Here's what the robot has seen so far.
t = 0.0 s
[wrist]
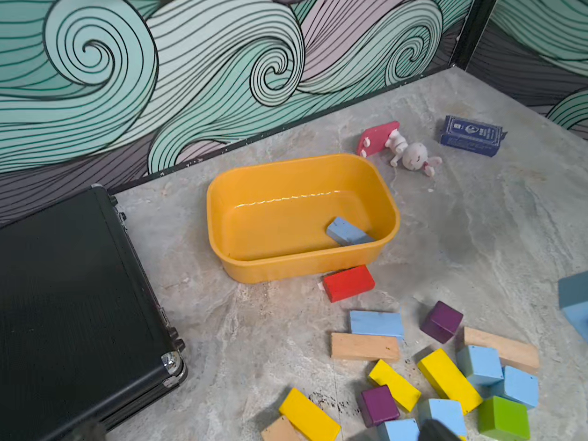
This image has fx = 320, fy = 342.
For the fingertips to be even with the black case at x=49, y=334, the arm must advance 0.200 m.
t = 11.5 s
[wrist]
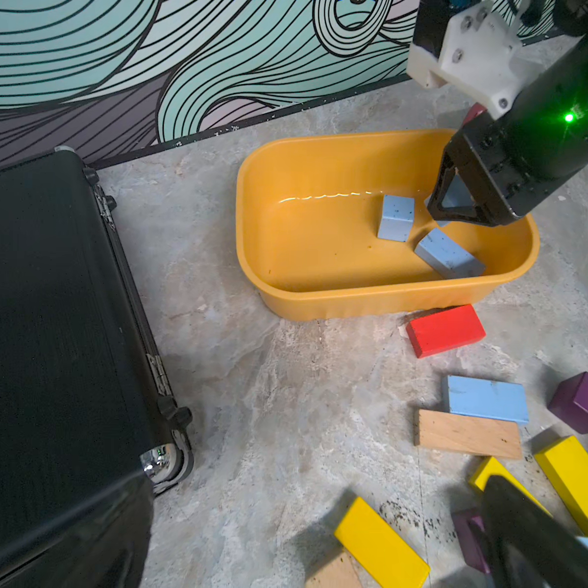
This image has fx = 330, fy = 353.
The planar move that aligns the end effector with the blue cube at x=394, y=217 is 0.075 m right and 0.011 m up.
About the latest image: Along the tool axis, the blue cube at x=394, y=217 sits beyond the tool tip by 0.251 m.
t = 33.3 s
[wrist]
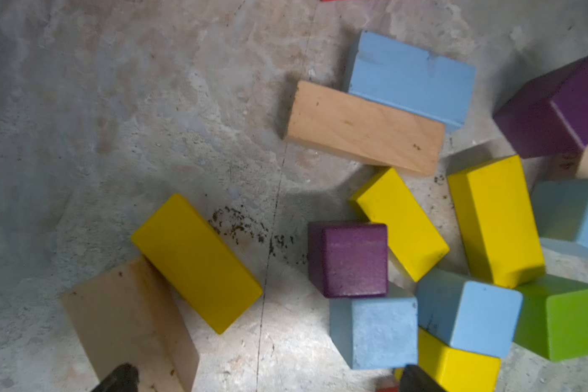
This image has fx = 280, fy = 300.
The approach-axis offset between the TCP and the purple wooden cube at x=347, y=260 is 0.037 m.
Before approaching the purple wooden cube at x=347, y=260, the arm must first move 0.034 m right and 0.016 m up.
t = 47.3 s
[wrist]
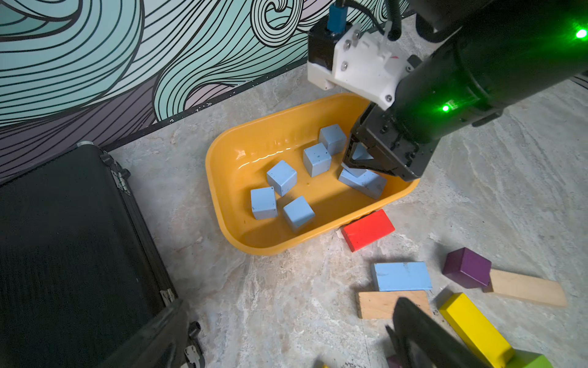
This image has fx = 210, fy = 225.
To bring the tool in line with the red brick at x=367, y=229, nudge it right.
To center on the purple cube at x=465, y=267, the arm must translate right.
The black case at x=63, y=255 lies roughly 0.252 m from the fingertips.
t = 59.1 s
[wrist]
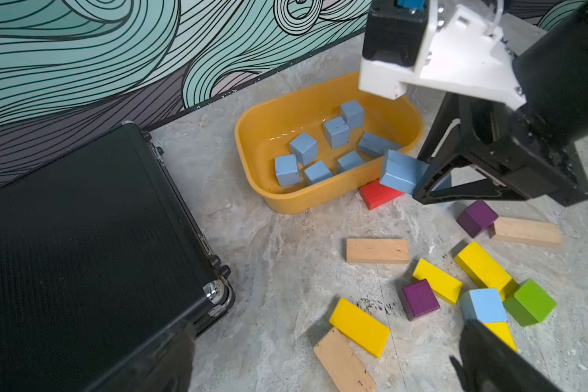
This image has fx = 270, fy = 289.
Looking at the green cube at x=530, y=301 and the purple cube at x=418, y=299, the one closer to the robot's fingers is the purple cube.
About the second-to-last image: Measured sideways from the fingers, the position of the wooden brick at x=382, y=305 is 0.101 m right.
